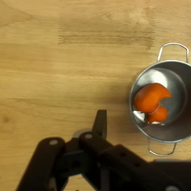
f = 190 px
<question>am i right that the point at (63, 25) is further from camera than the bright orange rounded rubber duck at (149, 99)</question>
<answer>Yes.</answer>
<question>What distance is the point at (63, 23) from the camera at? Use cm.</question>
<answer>Close to 27.9 cm.</answer>
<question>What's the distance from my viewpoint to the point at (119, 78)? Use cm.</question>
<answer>28.1 cm, roughly.</answer>
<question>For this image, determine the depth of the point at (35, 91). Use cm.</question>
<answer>About 29.4 cm from the camera.</answer>
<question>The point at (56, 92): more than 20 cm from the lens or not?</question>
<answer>Yes.</answer>
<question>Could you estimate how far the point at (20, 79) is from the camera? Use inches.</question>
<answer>That's 11.6 in.</answer>
